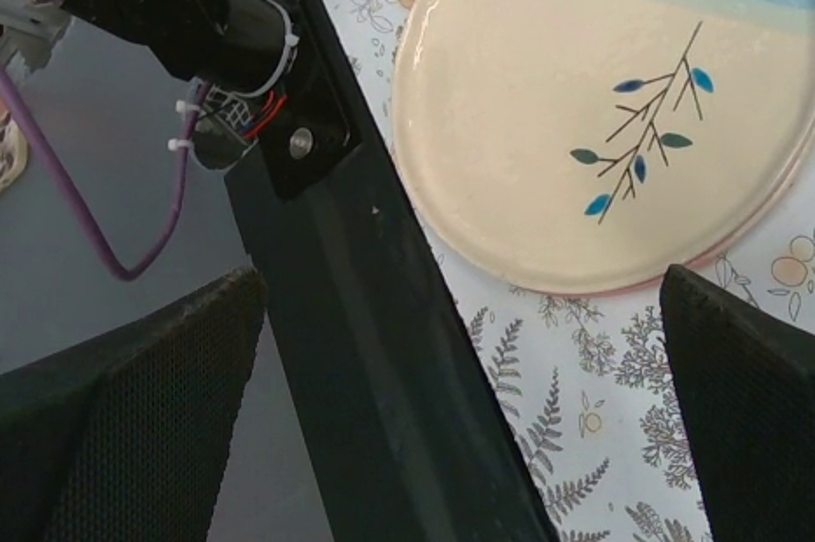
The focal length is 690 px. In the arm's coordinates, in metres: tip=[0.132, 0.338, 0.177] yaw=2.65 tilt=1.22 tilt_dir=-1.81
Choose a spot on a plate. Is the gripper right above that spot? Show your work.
Plate: pixel (614, 65)
Spot straight below the gripper: (688, 327)
Offset right in the picture: about -0.017 m
Offset up in the picture: about 0.111 m
Picture right, in the arm's axes = (cos(yaw), sin(yaw)) = (cos(2.65), sin(2.65)) = (-0.882, 0.472)
Picture up, in the arm's axes = (-sin(yaw), cos(yaw)) = (-0.472, -0.882)
Move = offset right * picture right + offset up * picture up = -0.017 * (-0.882, 0.472) + 0.111 * (-0.472, -0.882) = (-0.037, -0.106) m
New position = tip + move = (0.132, 0.338) + (-0.037, -0.106) = (0.095, 0.232) m
Distance to move = sqrt((-0.037)^2 + (-0.106)^2) = 0.112 m
Lined up (within 0.02 m)? 0.112 >= 0.02, so no
